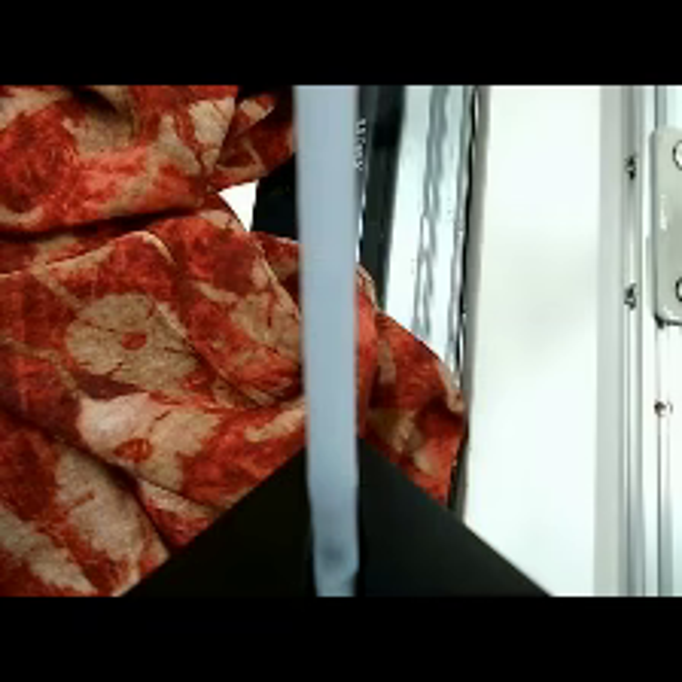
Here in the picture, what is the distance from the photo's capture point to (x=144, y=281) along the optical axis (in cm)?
26.3

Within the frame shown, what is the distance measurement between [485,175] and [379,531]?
309 millimetres

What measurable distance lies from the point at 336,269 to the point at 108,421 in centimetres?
17.6

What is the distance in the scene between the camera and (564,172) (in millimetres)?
361

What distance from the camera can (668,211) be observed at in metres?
0.351

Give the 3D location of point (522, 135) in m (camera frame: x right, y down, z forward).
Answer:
(0.101, -0.108, 0.363)

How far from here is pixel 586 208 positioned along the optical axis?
358mm

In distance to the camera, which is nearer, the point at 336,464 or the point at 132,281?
the point at 336,464

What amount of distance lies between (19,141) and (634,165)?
0.285 meters

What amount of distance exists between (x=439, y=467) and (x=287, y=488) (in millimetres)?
228

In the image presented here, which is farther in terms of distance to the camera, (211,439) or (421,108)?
(421,108)

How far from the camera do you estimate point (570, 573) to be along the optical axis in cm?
31.6

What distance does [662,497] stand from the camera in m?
0.323

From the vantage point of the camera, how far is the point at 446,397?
296 mm

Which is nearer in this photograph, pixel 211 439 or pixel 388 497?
pixel 388 497

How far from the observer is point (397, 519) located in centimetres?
8.1

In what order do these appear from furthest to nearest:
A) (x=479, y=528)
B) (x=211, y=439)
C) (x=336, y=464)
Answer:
(x=479, y=528) → (x=211, y=439) → (x=336, y=464)

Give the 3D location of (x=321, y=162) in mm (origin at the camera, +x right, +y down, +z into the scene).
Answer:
(0, -18, 71)

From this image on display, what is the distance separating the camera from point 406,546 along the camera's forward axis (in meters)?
0.076

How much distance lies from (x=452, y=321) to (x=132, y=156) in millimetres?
160

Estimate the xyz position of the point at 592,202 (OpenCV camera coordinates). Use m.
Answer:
(0.134, -0.074, 0.359)

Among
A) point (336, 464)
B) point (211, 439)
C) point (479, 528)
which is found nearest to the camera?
point (336, 464)

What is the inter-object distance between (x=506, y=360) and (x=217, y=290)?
0.139 m
